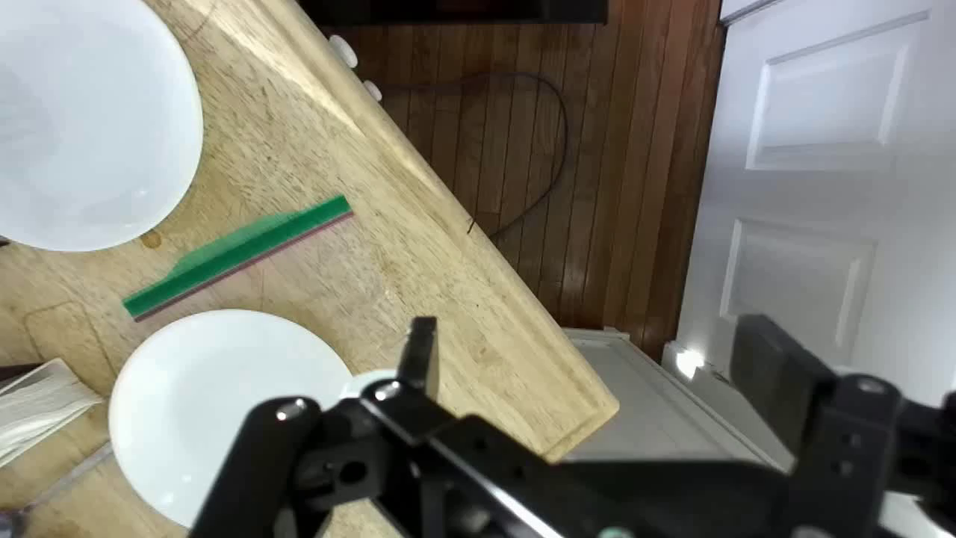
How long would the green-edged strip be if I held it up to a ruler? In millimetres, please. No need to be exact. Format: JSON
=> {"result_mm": 171}
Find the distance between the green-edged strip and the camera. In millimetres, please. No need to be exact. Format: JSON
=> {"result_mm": 384}
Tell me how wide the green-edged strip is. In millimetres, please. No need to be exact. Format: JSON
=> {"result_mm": 25}
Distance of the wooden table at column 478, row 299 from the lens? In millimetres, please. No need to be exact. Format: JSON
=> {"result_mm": 406}
